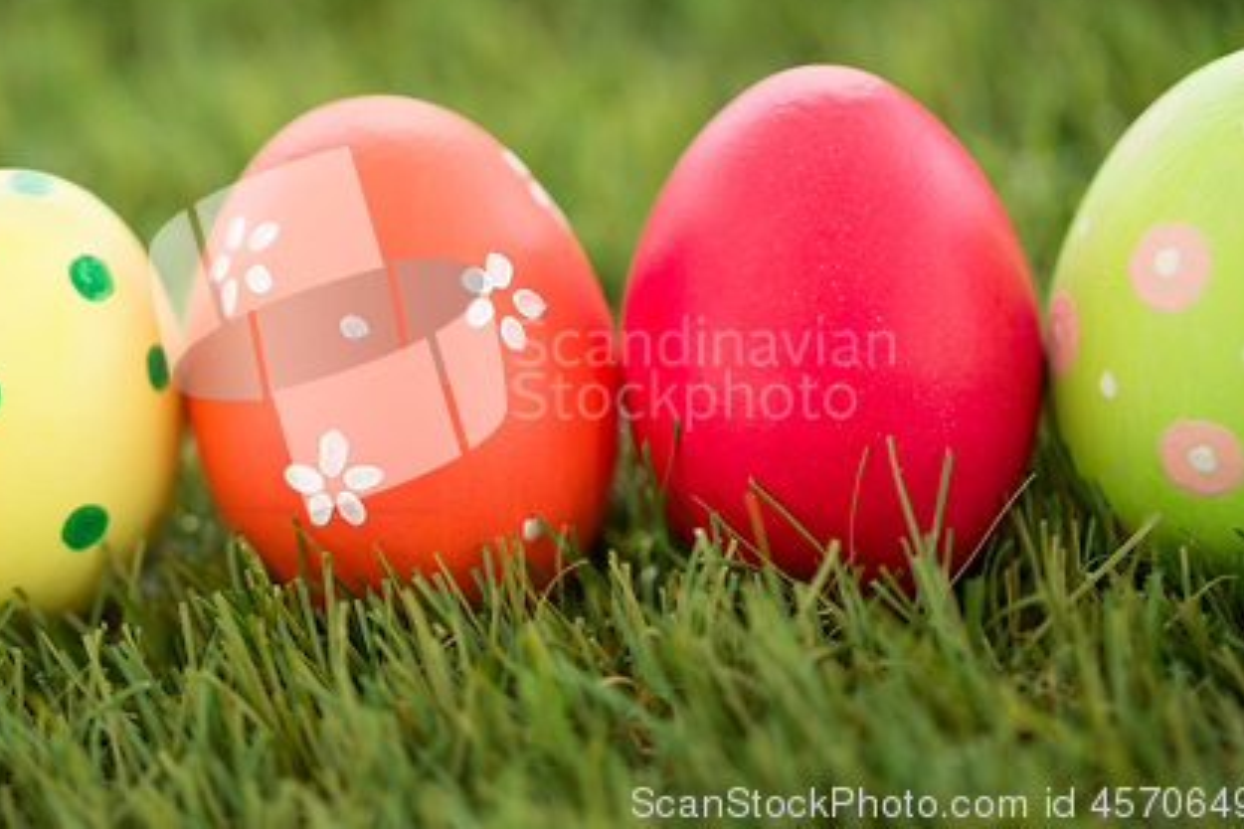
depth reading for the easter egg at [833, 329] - 15.8 centimeters.
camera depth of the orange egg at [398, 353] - 16.3 centimeters.
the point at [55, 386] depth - 16.6 centimeters.
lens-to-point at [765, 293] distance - 16.0 centimeters.
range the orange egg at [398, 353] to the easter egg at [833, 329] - 4.5 centimeters.
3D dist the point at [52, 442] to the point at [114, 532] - 1.4 centimeters.
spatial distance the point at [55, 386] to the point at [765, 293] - 7.5 centimeters.
